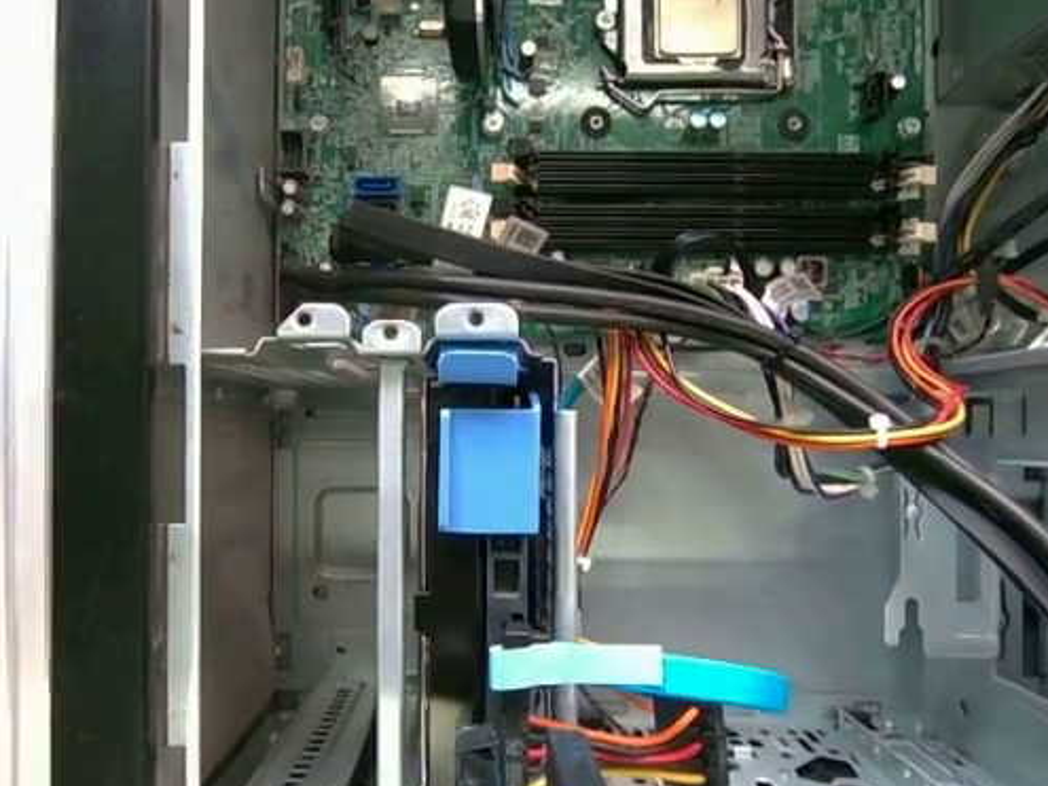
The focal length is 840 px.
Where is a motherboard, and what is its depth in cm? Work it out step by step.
Pixel: (638, 87)
Endpoints: (282, 123), (926, 123)
Size in pixels = 926 - 282 = 644 px
Actual size ≈ 24.3 cm
Depth = focal length · actual size / size in pixels = 840 · 24.3 / 644 = 31.7 cm
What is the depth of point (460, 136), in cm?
31.7
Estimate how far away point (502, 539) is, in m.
0.180
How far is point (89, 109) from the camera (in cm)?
15.9
